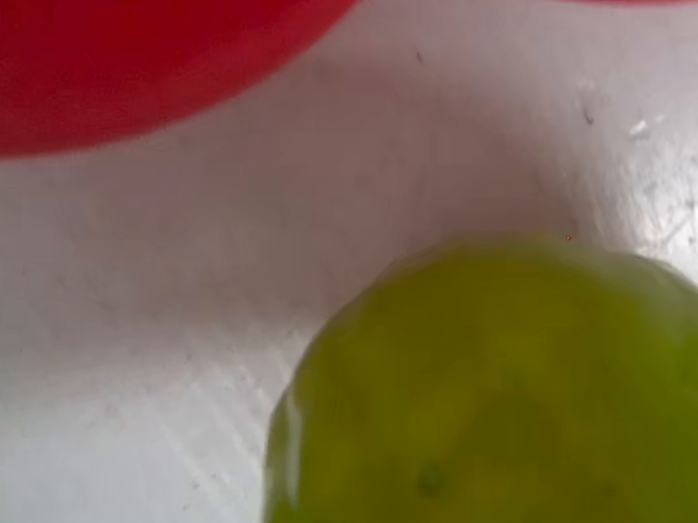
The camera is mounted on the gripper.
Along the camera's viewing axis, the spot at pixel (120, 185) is 123 mm out.
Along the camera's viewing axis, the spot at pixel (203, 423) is 141 mm out.
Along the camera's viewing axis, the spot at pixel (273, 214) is 123 mm out.
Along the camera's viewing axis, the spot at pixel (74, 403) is 140 mm out.
